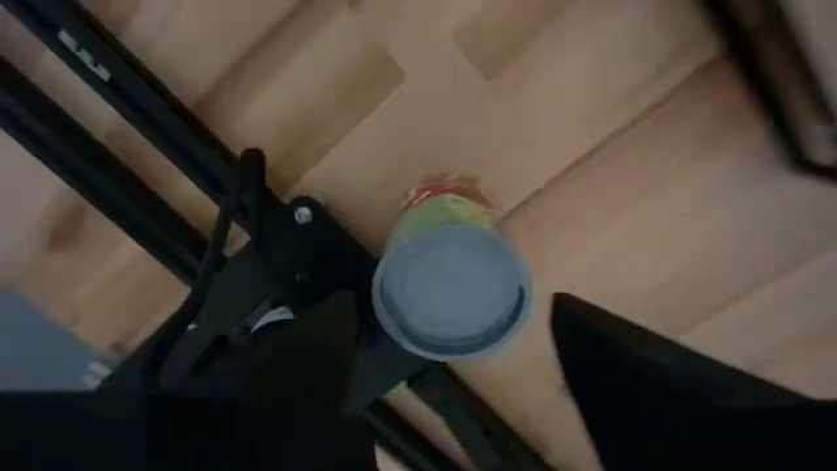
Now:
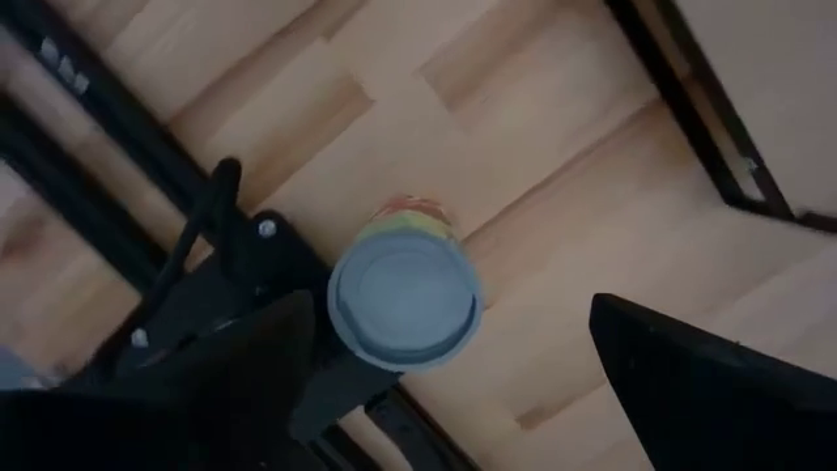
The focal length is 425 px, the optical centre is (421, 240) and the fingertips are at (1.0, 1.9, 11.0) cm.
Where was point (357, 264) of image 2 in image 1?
[400, 261]
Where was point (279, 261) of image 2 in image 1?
[317, 246]
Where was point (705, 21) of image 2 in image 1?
out of view
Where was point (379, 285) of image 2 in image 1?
[423, 279]
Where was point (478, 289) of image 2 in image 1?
[524, 275]
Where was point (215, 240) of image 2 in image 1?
[250, 229]
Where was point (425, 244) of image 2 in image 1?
[467, 235]
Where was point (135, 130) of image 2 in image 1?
[160, 119]
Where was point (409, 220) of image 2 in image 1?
[450, 210]
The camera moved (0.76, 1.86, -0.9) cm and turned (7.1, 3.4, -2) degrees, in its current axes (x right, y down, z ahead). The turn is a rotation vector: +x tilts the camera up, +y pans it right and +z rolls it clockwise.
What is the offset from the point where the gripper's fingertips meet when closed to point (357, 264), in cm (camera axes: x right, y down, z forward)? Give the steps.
Match in image 1: (400, 261)
Lens distortion: small
Without the rotation = (400, 261) rotated by (-7.1, -3.4, 2) degrees = (372, 313)
Shift in y = 313 - 264 = 49 px
Pixels from centre = 313 - 240 = 73 px
Depth = (focal length * move down - pixels from centre * move ahead) / shift = (425 * 1.86 - 73 * (-0.9)) / 49 = (790.5 - (-65.7)) / 49 = 856.2 / 49 = 17.5 cm
Right of the camera = (x - centre x) * depth / focal length = (357 - 421) * 17.5 / 425 = -2.6 cm
Down from the camera = (y - centre y) * depth / focal length = (264 - 240) * 17.5 / 425 = 1.0 cm
Offset = (right, down, depth) - fingertips = (-2.6, 1.0, 17.5) - (1.0, 1.9, 11.0) = (-3.6, -0.9, 6.5) cm
Between the fingers? no
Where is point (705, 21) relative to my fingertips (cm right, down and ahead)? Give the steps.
Match in image 1: out of view, so can't triangulate
Estimated depth ~ 18.3 cm
Right of the camera ~ 12.4 cm
Down from the camera ~ -9.5 cm
Offset = (right, down, depth) - fingertips = (12.4, -9.5, 18.3) - (1.0, 1.9, 11.0) = (11.4, -11.4, 7.3) cm
Between the fingers? no
